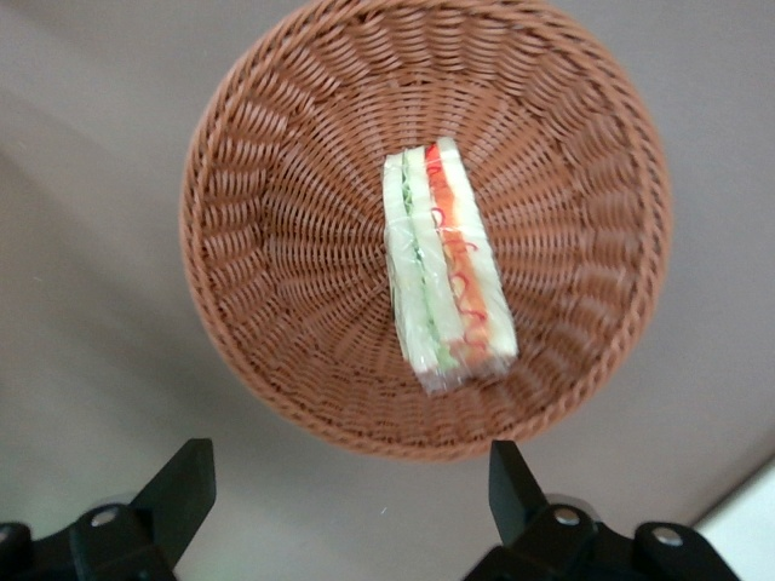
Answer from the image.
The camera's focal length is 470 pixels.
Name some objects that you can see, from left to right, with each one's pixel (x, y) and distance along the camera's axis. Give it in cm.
1. brown wicker basket: [281, 223]; 33.3 cm
2. wrapped sandwich: [454, 323]; 22.8 cm

